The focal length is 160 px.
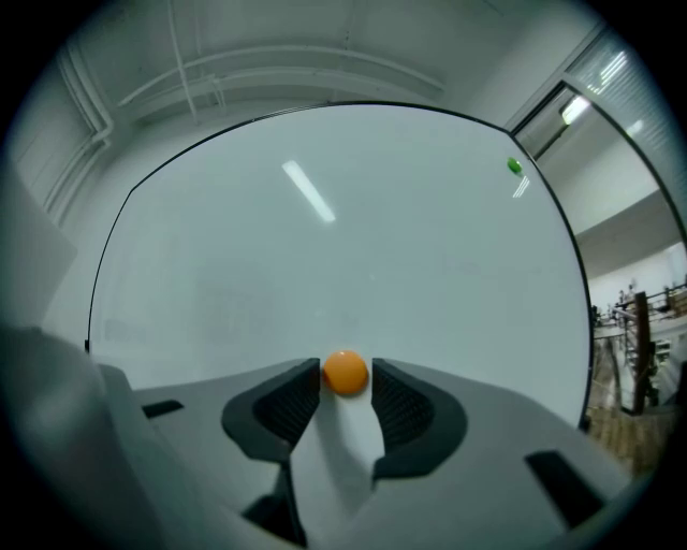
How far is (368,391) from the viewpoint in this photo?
0.10 m

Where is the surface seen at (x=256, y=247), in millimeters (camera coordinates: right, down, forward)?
(-83, -27, 140)

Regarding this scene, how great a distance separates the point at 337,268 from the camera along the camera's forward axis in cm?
12.8

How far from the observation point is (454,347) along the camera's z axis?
103mm

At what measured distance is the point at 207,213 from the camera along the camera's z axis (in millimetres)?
162

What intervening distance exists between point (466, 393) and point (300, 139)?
0.35 meters

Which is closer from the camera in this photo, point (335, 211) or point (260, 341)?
point (260, 341)

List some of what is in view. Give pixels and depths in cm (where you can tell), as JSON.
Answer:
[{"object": "green magnet", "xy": [515, 165]}, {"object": "orange magnet", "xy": [346, 374], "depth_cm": 10.8}, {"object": "whiteboard", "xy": [323, 236], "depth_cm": 13.7}]

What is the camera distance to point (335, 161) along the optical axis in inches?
6.55

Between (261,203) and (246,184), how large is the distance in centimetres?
5.1

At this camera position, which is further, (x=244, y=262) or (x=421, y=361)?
(x=244, y=262)

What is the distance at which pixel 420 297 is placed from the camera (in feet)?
0.38

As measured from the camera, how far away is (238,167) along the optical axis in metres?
0.18

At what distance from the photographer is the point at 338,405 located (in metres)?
0.10

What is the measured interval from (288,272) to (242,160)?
21.0 cm

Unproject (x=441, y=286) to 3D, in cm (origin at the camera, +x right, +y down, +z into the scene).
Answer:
(7.7, 0.8, 11.8)

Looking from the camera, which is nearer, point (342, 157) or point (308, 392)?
point (308, 392)

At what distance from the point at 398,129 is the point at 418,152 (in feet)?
0.21
